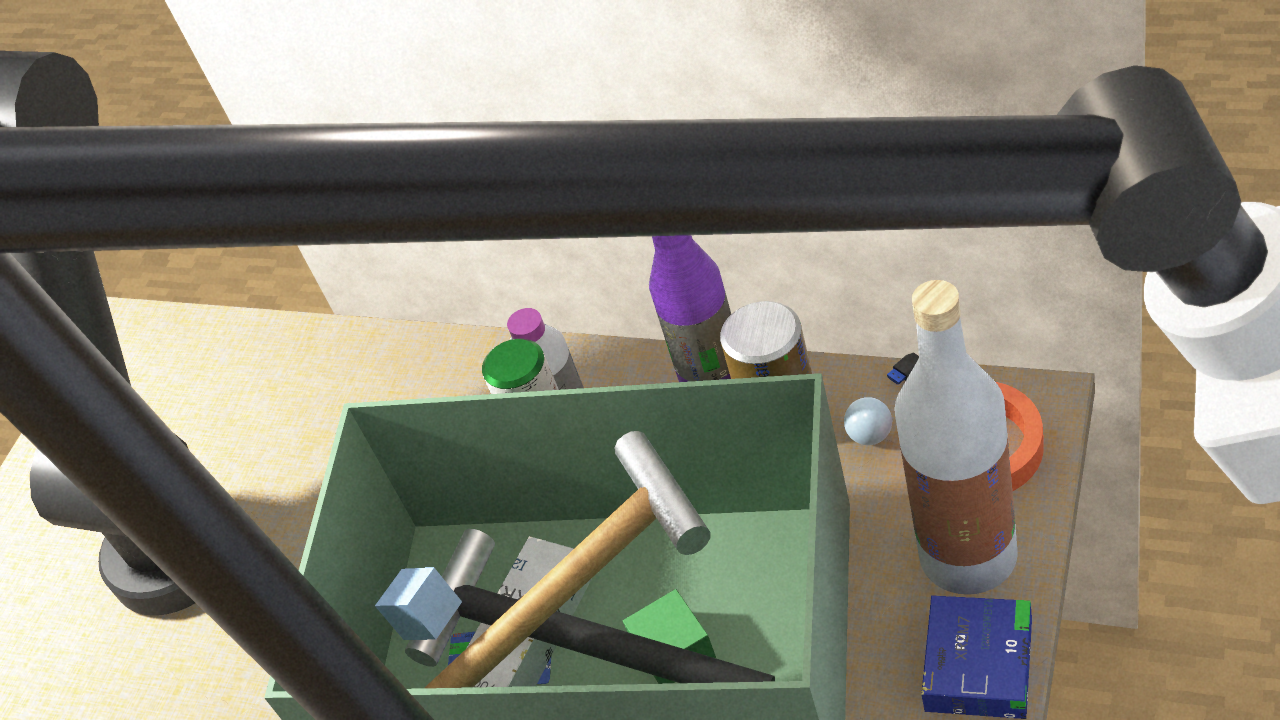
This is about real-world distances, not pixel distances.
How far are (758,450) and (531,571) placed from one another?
0.676 feet

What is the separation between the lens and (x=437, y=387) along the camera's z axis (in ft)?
5.01

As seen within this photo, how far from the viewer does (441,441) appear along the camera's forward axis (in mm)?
1323

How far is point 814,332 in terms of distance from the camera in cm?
192.1

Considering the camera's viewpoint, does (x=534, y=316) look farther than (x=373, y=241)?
Yes

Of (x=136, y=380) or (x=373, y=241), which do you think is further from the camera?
(x=136, y=380)

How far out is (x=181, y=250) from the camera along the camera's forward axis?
3175 millimetres

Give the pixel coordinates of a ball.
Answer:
[868, 421]

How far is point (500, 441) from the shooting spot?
1.31 metres

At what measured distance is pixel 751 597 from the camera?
1.30 m

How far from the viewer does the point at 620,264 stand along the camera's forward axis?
1923 mm

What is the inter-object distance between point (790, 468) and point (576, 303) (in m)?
0.74

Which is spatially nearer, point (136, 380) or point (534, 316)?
point (534, 316)

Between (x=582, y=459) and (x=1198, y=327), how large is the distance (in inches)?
26.94

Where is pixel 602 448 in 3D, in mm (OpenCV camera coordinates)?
(-30, 70, 1309)

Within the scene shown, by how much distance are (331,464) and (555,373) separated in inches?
9.04

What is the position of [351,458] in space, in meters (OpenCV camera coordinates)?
(-0.228, 0.078, 1.300)

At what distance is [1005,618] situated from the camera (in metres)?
1.21

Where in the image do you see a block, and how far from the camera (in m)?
[418,604], 1.216 m
